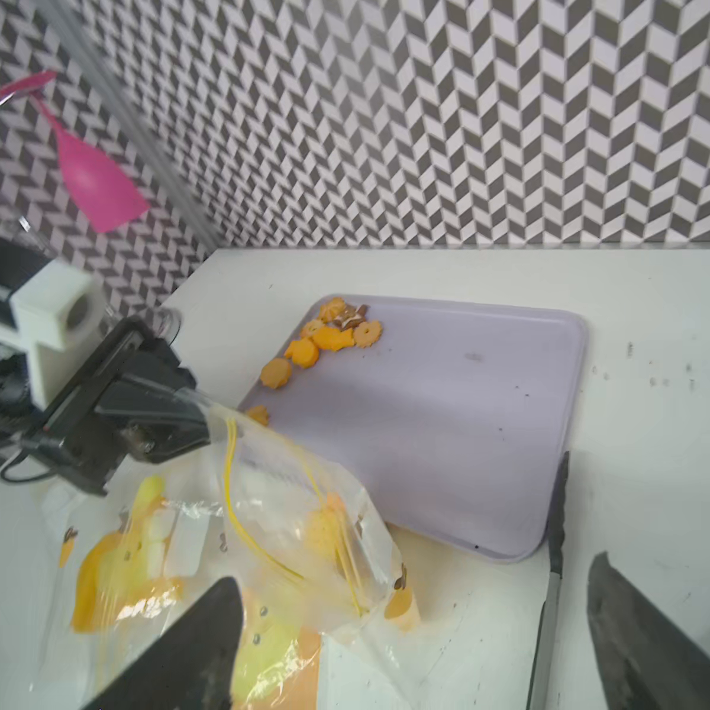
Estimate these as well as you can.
Input: Estimate how far the lilac plastic tray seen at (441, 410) sits to the left or right of the gripper tips. Report lengths in cm.
Output: right: 6.4
Input: How far forward, along the gripper's axis, is the lilac plastic tray from the tips of the jaws? Report lengths in cm. Number only.
Output: 28.7
